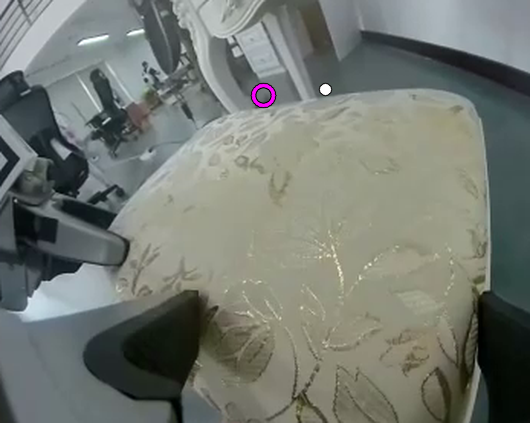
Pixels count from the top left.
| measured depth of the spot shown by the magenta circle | 1807 mm |
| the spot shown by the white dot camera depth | 1298 mm |
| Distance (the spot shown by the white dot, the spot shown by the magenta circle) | 674 mm |
